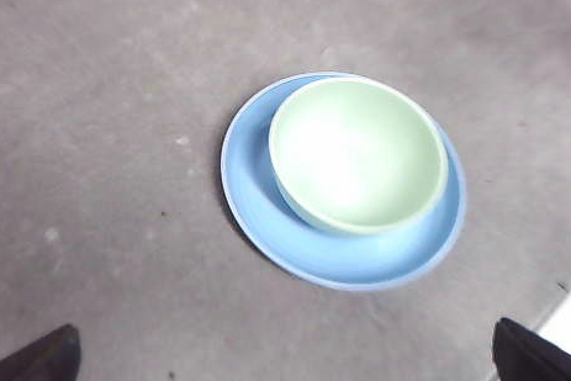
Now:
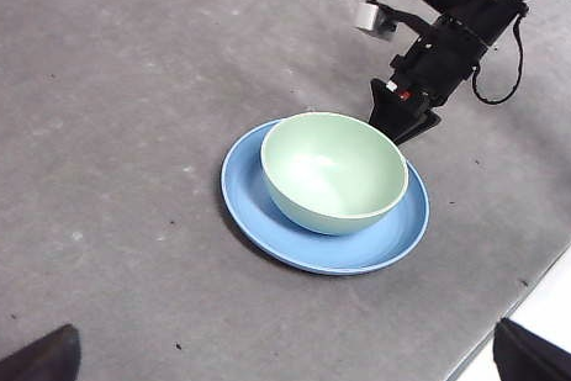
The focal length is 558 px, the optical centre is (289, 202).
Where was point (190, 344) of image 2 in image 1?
[185, 373]
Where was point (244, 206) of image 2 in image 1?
[248, 196]
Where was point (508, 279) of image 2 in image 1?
[545, 281]
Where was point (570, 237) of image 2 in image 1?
out of view
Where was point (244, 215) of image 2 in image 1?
[247, 209]
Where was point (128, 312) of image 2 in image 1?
[114, 334]
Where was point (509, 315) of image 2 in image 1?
[542, 326]
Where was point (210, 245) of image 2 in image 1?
[207, 245]
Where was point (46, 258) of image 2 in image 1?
[16, 265]
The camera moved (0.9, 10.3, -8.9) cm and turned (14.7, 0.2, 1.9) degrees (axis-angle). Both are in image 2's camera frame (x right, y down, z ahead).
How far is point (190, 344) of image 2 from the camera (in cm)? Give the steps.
In image 1: (185, 373)
Lens distortion: small
Without the rotation = (185, 373) rotated by (-14.7, -0.2, -1.9) degrees = (179, 551)
Disparity in y = 551 − 344 = 207 px
Pixels from centre = 551 − 202 = 349 px
Depth = (focal length × move down − pixels from centre × move ahead) ÷ disparity = (558 × 10.3 − 349 × (-8.9)) ÷ 207 = (5747.4 − (-3106.1)) ÷ 207 = 8853.5 ÷ 207 = 42.8 cm
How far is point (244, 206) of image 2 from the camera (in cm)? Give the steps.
In image 1: (248, 196)
Lens distortion: small
Without the rotation = (248, 196) rotated by (-14.7, -0.2, -1.9) degrees = (247, 343)
Disparity in y = 343 − 206 = 137 px
Pixels from centre = 343 − 202 = 141 px
Depth = (focal length × move down − pixels from centre × move ahead) ÷ disparity = (558 × 10.3 − 141 × (-8.9)) ÷ 137 = (5747.4 − (-1254.9)) ÷ 137 = 7002.3 ÷ 137 = 51.1 cm
